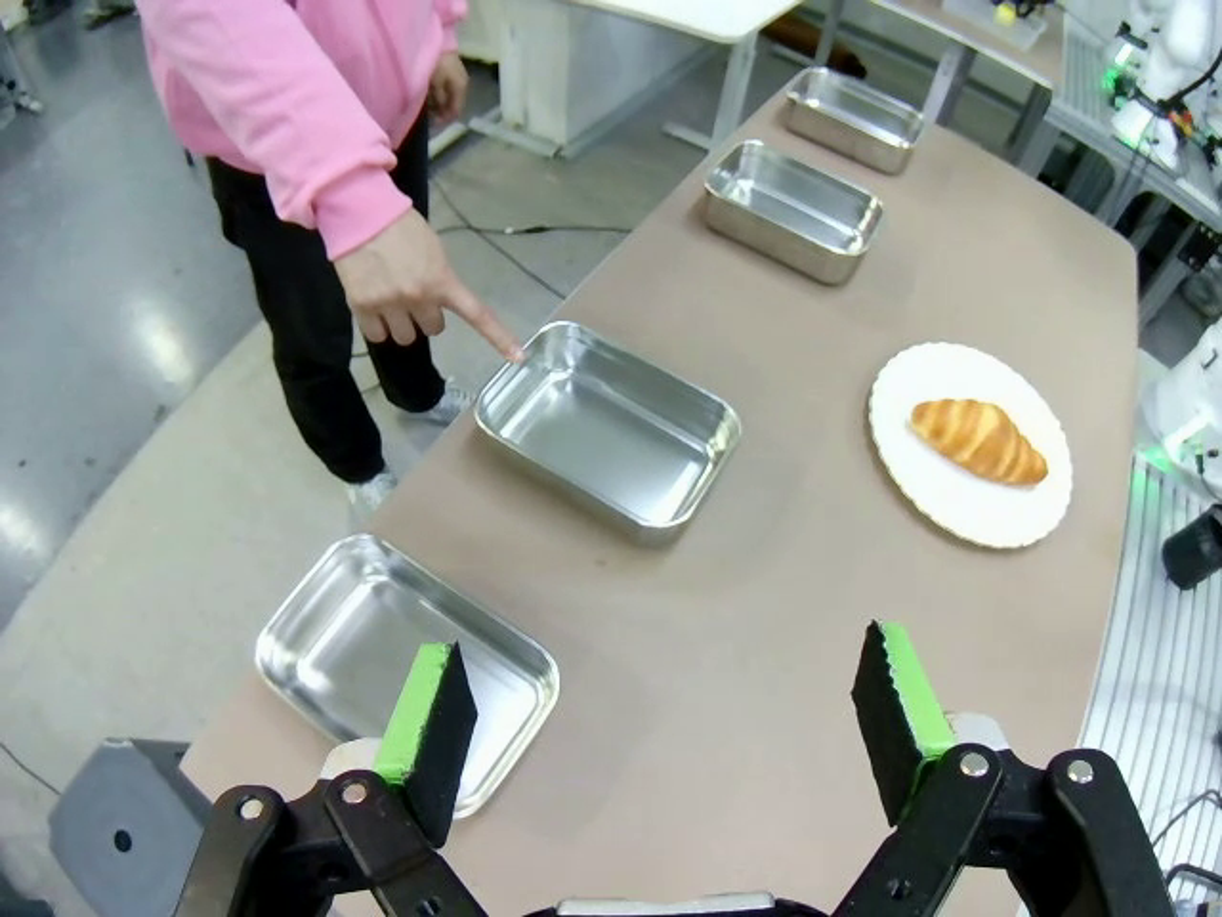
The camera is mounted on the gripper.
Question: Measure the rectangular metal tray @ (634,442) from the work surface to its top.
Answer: approximately 2.0 in

